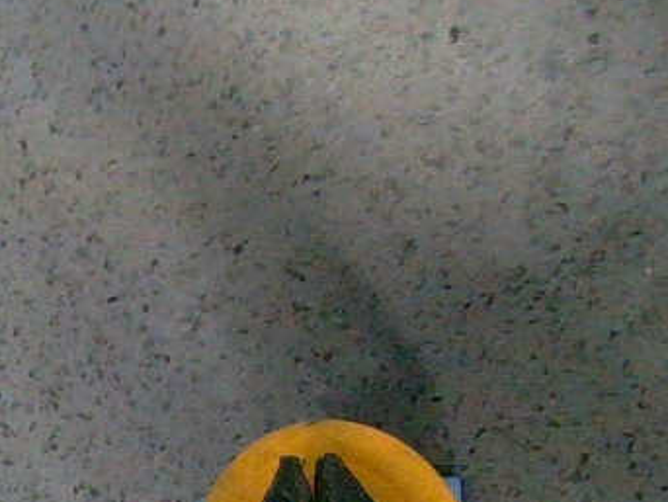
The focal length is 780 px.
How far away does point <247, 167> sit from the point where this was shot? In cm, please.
Roughly 21.3 cm.
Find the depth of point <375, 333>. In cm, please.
Roughly 19.3 cm.
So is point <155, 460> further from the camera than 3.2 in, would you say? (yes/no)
Yes.
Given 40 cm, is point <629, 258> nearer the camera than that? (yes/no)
Yes.
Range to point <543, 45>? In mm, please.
Roughly 204 mm.
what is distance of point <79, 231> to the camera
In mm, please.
Roughly 219 mm.
